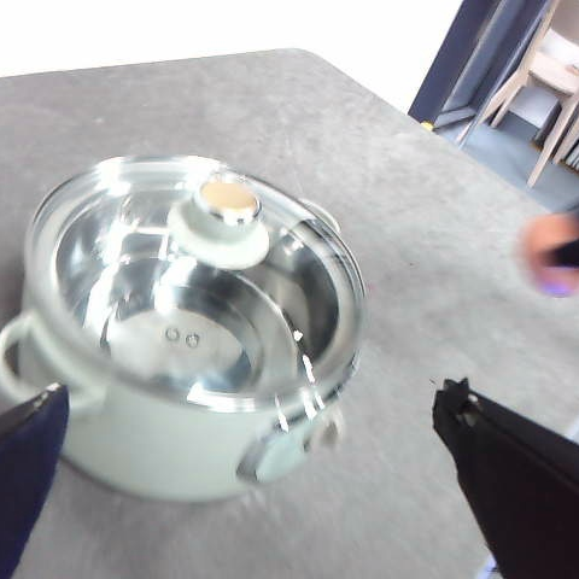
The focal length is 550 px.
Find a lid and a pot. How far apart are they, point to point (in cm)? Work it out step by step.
Lid: pixel (241, 302), depth ≈ 51.0 cm
Pot: pixel (193, 296), depth ≈ 50.1 cm
Difference across the image ≈ 4.4 cm
Depth difference = 51.0 - 50.1 = 0.9 cm
Total distance = √(difference across the image² + depth difference²) = √(4.4² + 0.9²) = 4.5 cm
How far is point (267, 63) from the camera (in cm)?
102.8
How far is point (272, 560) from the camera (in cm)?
39.4
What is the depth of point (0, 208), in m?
0.586
